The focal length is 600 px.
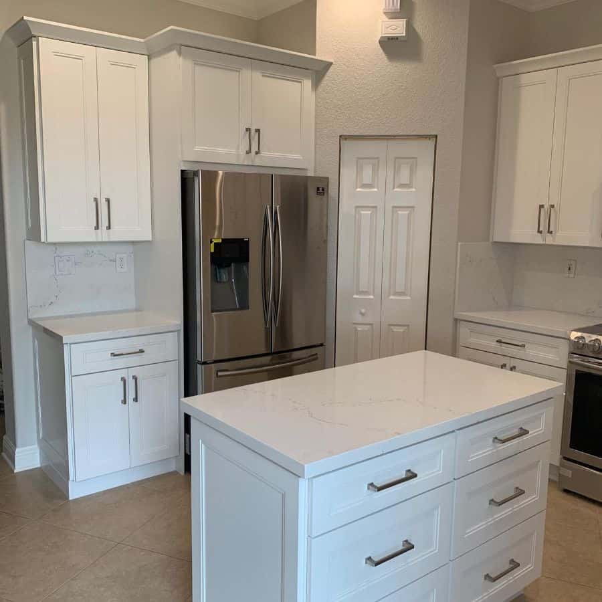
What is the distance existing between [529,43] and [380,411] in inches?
122

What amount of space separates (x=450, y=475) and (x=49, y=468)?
2528 millimetres

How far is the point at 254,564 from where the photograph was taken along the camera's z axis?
172 cm

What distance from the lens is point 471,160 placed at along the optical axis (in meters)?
3.75

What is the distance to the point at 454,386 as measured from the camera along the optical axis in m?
2.24

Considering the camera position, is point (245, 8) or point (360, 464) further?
point (245, 8)

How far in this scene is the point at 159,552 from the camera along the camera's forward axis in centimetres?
275

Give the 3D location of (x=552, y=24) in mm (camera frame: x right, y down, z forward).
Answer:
(1592, -1749, 3787)

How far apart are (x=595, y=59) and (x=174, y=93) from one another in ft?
7.71

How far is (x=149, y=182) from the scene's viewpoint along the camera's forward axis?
3.55 m

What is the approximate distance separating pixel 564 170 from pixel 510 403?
2.06m

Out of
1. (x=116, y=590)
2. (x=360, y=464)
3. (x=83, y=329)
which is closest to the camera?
(x=360, y=464)

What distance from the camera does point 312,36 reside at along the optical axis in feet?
13.3

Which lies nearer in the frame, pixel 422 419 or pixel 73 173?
pixel 422 419

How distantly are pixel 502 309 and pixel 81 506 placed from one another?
9.40 feet

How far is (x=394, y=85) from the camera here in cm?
369

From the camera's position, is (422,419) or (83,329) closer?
(422,419)

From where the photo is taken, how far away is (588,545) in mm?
2854

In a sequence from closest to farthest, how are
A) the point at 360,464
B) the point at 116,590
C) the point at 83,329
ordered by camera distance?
the point at 360,464 → the point at 116,590 → the point at 83,329

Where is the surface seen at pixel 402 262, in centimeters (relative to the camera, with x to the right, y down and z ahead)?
(66, -25, 388)

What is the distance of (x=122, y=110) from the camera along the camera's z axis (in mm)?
3395

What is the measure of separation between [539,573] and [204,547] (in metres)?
1.35

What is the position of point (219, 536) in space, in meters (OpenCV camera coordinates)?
(-0.25, 0.74, 1.87)
